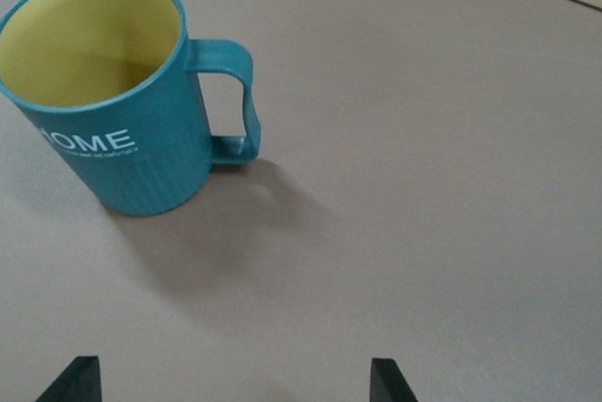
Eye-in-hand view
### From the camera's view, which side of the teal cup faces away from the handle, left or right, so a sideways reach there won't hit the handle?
Left.

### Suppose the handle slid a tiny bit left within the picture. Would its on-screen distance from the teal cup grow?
No.

